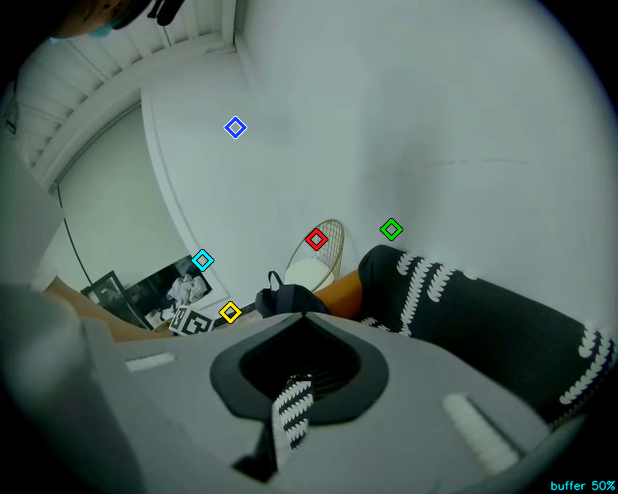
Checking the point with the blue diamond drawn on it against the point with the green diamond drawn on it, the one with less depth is the point with the green diamond drawn on it.
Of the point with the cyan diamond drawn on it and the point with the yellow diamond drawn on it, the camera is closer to the point with the cyan diamond drawn on it.
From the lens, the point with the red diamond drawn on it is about 44.9 inches away.
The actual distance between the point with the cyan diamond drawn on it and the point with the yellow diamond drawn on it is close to 25.2 inches.
